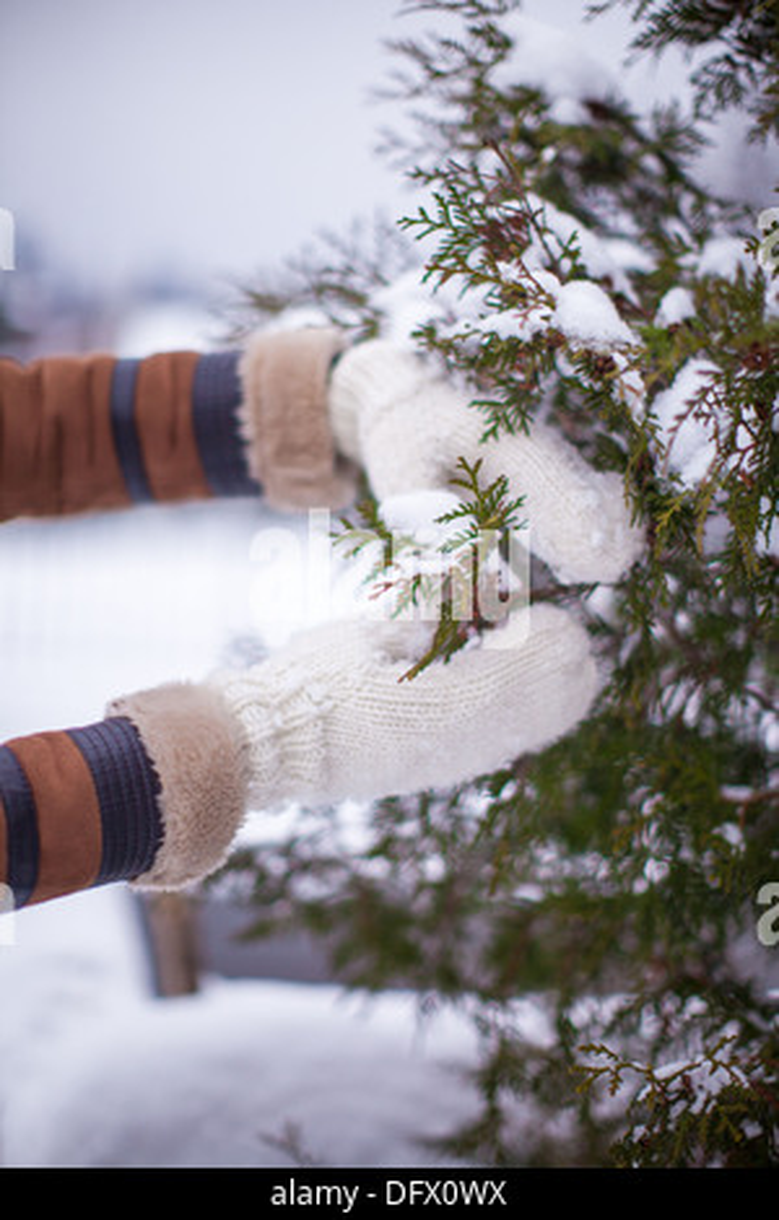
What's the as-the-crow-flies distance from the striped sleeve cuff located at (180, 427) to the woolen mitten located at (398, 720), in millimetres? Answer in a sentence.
Taking depth into account, the striped sleeve cuff located at (180, 427) and the woolen mitten located at (398, 720) are 287 millimetres apart.

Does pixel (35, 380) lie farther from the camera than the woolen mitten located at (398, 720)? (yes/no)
yes

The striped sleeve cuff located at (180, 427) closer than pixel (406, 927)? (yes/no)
yes

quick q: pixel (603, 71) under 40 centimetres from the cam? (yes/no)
no

